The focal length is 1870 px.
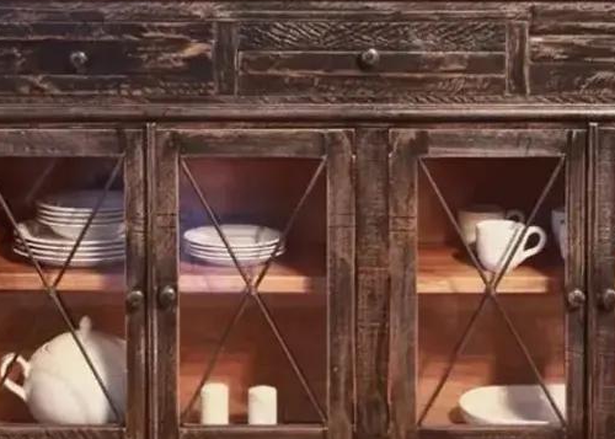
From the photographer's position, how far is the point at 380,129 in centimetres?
303

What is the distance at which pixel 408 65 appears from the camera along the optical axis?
302cm

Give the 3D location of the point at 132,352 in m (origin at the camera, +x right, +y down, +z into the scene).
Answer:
(-0.29, 0.22, 3.10)

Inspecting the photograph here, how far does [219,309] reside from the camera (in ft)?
10.2

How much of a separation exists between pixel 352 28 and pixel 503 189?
36 cm

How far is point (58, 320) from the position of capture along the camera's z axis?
3113 mm

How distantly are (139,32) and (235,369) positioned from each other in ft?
1.89

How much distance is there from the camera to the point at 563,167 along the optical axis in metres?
3.03

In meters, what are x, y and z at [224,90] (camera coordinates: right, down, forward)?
(-0.13, -0.21, 3.03)

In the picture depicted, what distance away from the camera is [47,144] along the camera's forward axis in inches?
120

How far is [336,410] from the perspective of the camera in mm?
3092

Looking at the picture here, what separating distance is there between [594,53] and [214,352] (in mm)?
793

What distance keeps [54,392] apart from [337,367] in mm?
475

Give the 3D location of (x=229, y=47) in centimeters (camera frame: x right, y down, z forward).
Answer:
(-13, -28, 303)

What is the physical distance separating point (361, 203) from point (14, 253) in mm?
580

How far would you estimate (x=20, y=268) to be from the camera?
3105 mm

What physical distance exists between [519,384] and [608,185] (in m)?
0.36

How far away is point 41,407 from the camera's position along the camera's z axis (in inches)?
123
